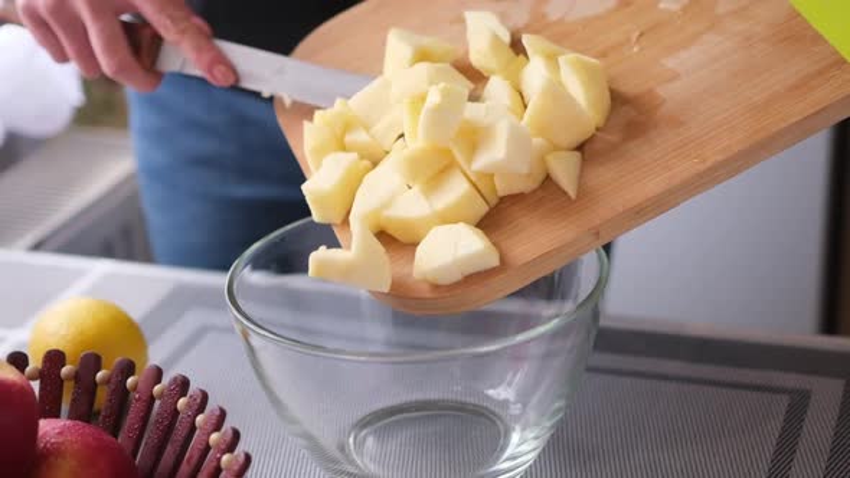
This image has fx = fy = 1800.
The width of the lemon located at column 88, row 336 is 6.4 centimetres.
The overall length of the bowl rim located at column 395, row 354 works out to 19.7 centimetres.
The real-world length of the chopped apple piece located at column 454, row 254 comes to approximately 4.4 centimetres.
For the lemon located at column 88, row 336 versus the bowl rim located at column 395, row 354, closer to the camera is the bowl rim.
